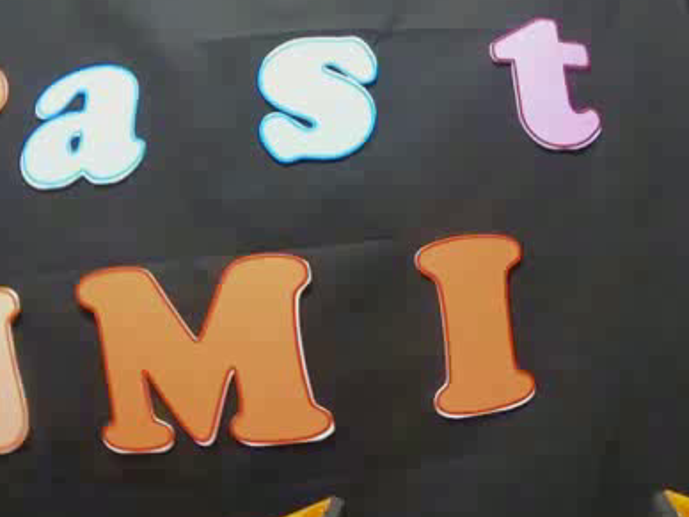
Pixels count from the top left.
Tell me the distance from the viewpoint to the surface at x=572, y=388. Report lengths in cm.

80.0 cm

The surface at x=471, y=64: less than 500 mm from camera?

Nope

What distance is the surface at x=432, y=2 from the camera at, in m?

0.919 m

